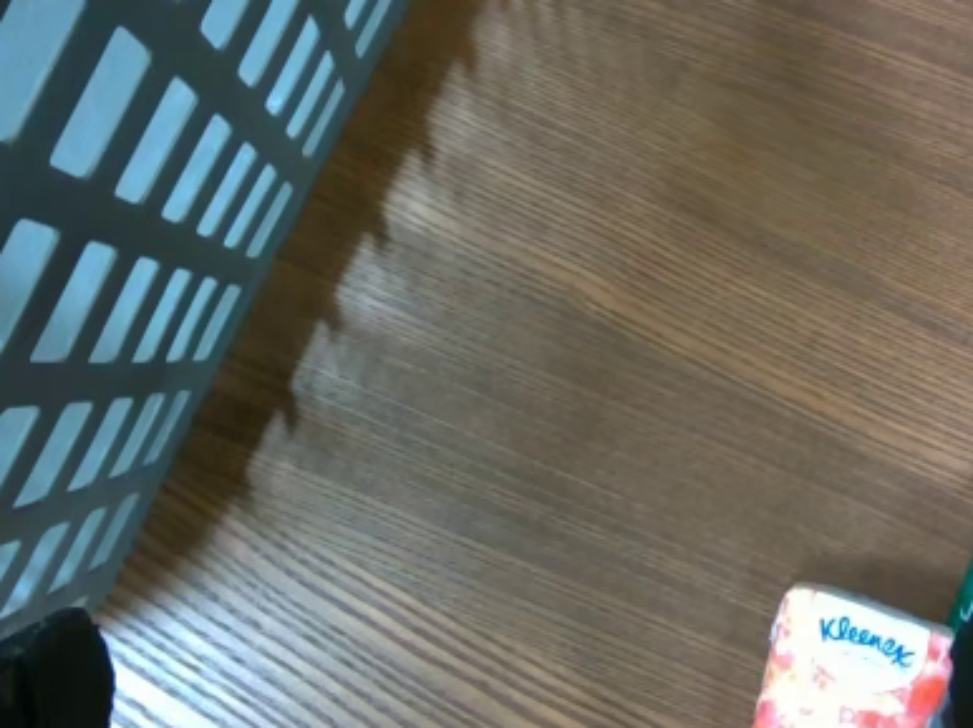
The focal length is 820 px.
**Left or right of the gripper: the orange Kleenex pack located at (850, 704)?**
right

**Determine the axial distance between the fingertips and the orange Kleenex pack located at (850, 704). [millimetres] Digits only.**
117

